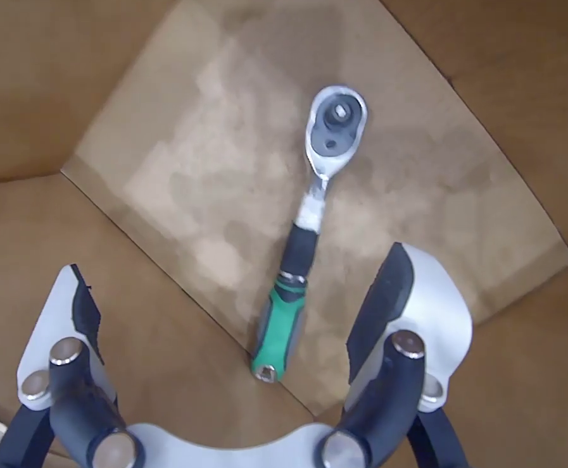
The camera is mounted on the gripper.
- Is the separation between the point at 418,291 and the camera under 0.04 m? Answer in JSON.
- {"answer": false}
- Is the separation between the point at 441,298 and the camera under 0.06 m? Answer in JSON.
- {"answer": false}
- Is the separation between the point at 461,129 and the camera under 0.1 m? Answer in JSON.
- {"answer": false}
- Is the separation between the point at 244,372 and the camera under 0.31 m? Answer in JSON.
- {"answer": true}
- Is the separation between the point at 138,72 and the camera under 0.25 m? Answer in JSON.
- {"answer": true}
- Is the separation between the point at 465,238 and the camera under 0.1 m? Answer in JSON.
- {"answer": false}
